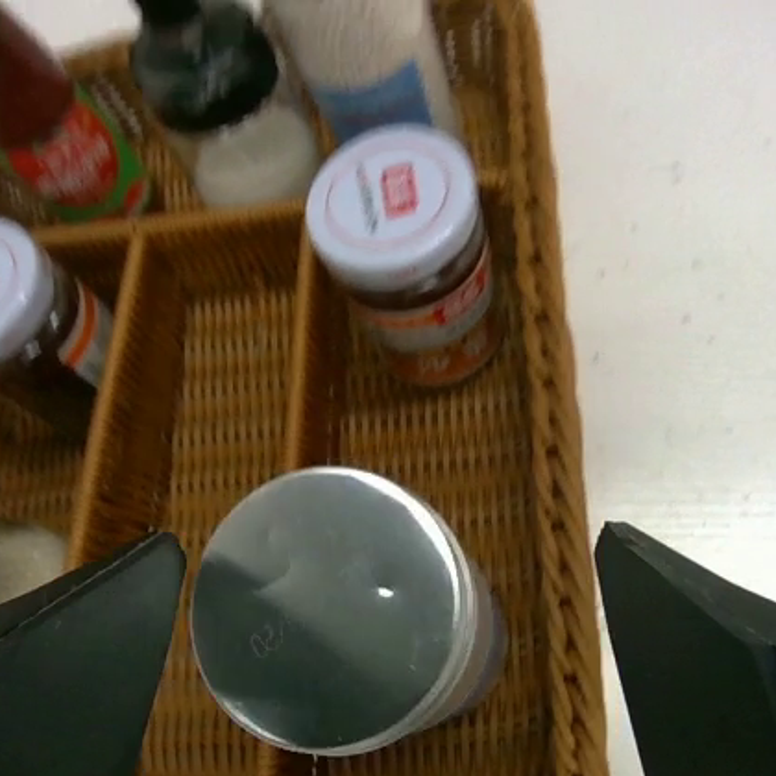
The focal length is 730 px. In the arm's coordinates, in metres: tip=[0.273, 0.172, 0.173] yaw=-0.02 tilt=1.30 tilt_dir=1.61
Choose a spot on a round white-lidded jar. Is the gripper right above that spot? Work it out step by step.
Round white-lidded jar: at (348, 629)
Spot straight below the gripper: (387, 543)
Error right in the image ~ -0.006 m
Error up in the image ~ -0.018 m
Image right, in the arm's axes = (cos(yaw), sin(yaw)) = (cos(-0.02), sin(-0.02)) = (1.000, -0.020)
Image up, in the arm's axes = (-sin(yaw), cos(yaw)) = (0.020, 1.000)
Move = error right * image right + error up * image up = -0.006 * (1.000, -0.020) + (-0.018) * (0.020, 1.000) = (-0.006, -0.018) m
New position = tip + move = (0.273, 0.172) + (-0.006, -0.018) = (0.267, 0.154) m
Distance to move = sqrt((-0.006)**2 + (-0.018)**2) = 0.019 m
Lined up (within 0.02 m)? 0.019 < 0.02, so yes
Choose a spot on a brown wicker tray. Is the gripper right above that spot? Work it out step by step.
Brown wicker tray: at (242, 379)
Spot straight below the gripper: (387, 543)
Error right in the image ~ -0.107 m
Error up in the image ~ 0.130 m
Image right, in the arm's axes = (cos(yaw), sin(yaw)) = (cos(-0.02), sin(-0.02)) = (1.000, -0.020)
Image up, in the arm's axes = (-sin(yaw), cos(yaw)) = (0.020, 1.000)
Move = error right * image right + error up * image up = -0.107 * (1.000, -0.020) + 0.130 * (0.020, 1.000) = (-0.104, 0.132) m
New position = tip + move = (0.273, 0.172) + (-0.104, 0.132) = (0.169, 0.304) m
Distance to move = sqrt((-0.104)**2 + 0.132**2) = 0.168 m
Lined up (within 0.02 m)? 0.168 >= 0.02, so no
